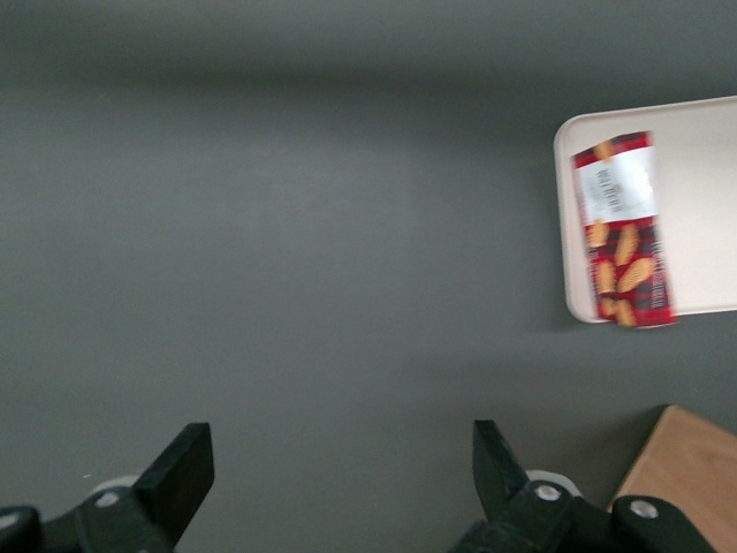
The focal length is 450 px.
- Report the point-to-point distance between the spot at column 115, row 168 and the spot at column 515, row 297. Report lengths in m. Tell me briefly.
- 0.580 m
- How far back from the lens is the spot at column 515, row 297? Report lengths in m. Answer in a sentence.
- I'd say 0.592 m.
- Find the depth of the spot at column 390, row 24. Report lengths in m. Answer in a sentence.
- I'd estimate 0.582 m.
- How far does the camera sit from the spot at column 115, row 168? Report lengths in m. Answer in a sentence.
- It's about 0.624 m away.
